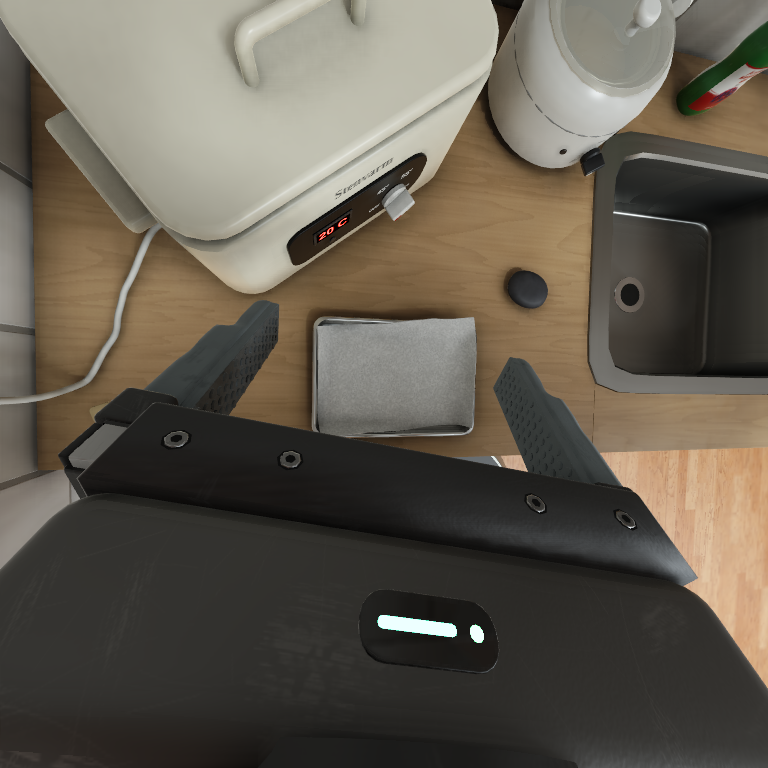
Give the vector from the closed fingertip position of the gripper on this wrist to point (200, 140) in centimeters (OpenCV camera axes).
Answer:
(-12.7, -14.5, 5.5)

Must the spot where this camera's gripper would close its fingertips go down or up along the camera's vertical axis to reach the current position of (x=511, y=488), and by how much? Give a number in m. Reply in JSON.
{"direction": "down", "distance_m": 0.039}

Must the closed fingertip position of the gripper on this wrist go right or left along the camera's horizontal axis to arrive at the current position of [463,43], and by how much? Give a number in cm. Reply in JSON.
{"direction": "right", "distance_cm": 5.6}

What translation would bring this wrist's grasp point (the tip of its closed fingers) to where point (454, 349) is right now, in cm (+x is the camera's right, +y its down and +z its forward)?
(8.4, -2.6, 24.1)

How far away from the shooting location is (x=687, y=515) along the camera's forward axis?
5.378 feet

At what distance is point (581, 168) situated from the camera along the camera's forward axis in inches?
16.88

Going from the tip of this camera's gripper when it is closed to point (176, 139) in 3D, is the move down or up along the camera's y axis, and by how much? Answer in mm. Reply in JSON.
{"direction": "up", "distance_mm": 143}

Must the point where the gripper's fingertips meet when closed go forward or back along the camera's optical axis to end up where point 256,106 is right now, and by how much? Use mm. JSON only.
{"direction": "forward", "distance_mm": 60}

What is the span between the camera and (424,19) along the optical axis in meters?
0.231

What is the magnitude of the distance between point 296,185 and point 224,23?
0.358ft

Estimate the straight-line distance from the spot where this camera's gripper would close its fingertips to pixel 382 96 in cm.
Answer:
20.8

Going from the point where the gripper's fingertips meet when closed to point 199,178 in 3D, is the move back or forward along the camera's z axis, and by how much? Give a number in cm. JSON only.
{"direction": "forward", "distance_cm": 5.6}

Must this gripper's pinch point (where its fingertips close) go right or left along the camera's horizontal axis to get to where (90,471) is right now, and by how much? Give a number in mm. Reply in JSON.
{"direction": "left", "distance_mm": 51}

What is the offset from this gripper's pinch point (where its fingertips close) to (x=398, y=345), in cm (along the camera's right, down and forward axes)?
(1.3, -3.1, 23.3)

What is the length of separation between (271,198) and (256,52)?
0.096m

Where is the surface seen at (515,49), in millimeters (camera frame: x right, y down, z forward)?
(140, -355, 330)

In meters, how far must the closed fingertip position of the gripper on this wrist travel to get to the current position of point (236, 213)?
0.157

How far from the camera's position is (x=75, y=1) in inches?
7.53

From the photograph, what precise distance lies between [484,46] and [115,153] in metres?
0.277

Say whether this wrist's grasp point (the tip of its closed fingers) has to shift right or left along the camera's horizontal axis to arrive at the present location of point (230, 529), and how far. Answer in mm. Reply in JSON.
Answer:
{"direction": "left", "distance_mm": 28}
